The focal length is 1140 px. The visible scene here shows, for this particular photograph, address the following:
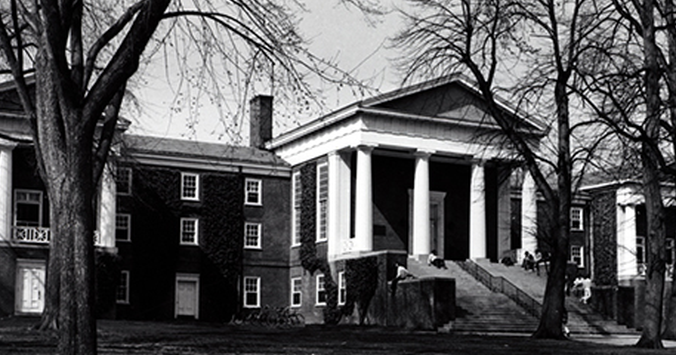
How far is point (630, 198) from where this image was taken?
6385 cm

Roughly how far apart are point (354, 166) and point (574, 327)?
1416cm

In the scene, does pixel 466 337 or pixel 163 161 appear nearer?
pixel 466 337

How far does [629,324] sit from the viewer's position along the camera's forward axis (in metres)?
43.4

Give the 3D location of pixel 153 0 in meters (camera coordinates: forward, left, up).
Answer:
(16.42, 2.68, 2.56)

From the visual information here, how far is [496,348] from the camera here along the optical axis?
25571 millimetres

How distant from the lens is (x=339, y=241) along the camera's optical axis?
51.2 meters

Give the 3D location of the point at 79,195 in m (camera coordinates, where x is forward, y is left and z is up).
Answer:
(16.13, 3.69, -0.26)

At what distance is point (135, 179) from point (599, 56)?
30046 millimetres

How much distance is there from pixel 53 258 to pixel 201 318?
1318 inches

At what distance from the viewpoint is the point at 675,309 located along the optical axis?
33.7m

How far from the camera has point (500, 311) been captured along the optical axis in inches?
1709

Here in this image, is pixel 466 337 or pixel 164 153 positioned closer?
pixel 466 337

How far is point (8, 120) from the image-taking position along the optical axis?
49.4m

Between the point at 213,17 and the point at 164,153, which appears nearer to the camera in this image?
the point at 213,17

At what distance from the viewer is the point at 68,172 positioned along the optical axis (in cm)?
1622

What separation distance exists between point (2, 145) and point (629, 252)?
3430 cm

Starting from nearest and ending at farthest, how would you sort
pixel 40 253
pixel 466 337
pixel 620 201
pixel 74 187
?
pixel 74 187 → pixel 466 337 → pixel 40 253 → pixel 620 201

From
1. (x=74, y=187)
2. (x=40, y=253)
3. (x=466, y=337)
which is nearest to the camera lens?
(x=74, y=187)

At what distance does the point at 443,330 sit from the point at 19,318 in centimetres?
1423

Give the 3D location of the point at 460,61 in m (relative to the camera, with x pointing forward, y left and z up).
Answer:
(30.49, -3.27, 3.10)

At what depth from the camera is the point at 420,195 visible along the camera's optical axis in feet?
169

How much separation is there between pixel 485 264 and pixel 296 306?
9.80 m
